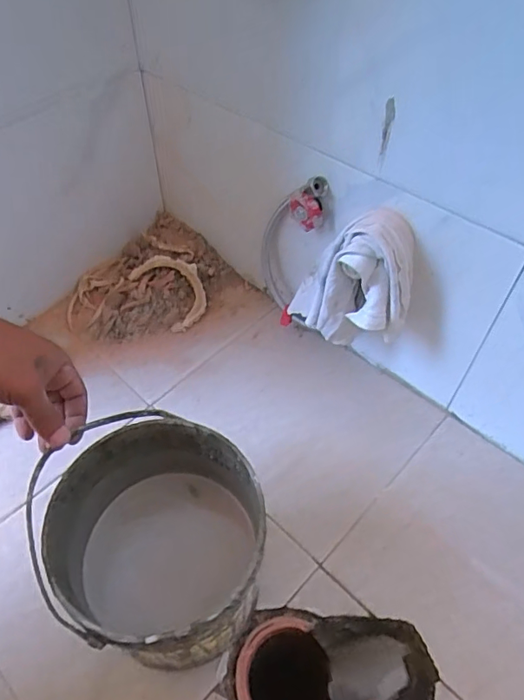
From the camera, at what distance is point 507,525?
2.020ft

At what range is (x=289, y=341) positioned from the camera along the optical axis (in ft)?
2.553

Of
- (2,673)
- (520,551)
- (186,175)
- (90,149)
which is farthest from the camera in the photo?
(186,175)

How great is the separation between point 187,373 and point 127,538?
0.288 meters

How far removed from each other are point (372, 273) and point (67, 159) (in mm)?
463

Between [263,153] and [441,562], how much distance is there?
64.3cm

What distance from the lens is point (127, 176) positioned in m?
0.836

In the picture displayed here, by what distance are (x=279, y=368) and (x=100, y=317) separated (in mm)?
290

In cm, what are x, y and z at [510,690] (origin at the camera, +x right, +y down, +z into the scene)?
(25.1, 34.3, 51.9)

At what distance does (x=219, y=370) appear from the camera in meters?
0.747

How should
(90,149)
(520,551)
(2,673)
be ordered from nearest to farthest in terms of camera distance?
(2,673) < (520,551) < (90,149)

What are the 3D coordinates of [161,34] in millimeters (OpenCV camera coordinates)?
(-137, -430, 700)

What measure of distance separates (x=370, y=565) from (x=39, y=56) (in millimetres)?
645

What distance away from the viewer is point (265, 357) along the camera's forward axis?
0.762 meters

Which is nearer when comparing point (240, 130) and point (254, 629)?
point (254, 629)

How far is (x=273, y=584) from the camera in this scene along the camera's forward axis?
1.859ft

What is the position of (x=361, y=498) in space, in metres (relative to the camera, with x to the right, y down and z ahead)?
(0.122, 0.183, 0.633)

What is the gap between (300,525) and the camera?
0.613 m

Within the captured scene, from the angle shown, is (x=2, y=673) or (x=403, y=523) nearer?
(x=2, y=673)

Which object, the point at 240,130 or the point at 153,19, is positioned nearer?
the point at 153,19

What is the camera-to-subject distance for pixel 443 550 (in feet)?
1.946

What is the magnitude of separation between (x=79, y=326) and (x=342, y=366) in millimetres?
403

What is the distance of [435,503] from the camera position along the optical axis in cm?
62.5
